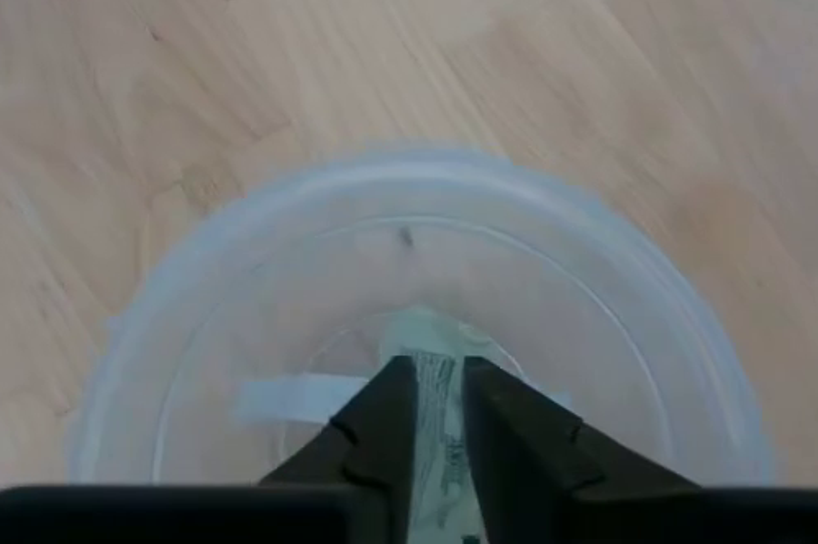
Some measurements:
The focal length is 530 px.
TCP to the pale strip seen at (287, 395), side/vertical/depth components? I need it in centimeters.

left by 3.6 cm, down by 1.9 cm, forward by 2.3 cm

